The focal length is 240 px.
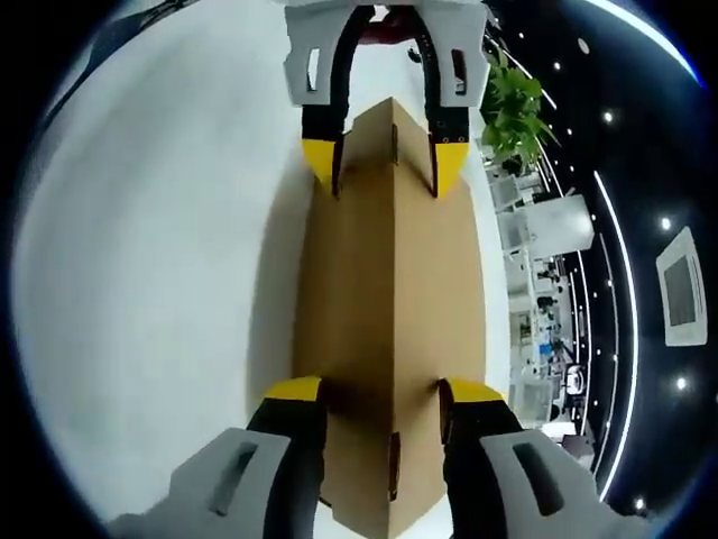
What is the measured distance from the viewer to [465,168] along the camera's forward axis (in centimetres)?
65.5

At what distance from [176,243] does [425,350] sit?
15.5cm

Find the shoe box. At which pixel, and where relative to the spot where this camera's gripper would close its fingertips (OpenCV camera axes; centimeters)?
(387,270), offset (-0.6, -5.7, -1.9)

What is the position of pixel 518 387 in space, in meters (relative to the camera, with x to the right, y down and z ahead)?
(1.370, 1.097, 1.767)

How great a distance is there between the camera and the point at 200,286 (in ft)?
0.370

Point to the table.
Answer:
[145, 247]

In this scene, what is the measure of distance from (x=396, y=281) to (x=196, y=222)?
12.7 centimetres

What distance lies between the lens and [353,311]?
0.115m

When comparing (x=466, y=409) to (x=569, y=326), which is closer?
(x=466, y=409)

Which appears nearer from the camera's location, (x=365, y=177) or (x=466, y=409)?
(x=466, y=409)

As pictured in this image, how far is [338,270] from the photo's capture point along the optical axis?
134 mm

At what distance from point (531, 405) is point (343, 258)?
247.2 centimetres

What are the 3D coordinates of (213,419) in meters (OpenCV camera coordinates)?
(-0.099, 0.090, 0.098)

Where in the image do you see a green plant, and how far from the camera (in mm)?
(511, 106), 415 mm

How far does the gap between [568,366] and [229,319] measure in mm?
3684

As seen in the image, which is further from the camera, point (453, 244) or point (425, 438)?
point (453, 244)

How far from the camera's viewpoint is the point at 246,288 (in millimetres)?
137

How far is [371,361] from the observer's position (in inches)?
3.93

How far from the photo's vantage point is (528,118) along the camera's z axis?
1.387 feet

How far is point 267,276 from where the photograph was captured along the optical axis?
15.0 centimetres
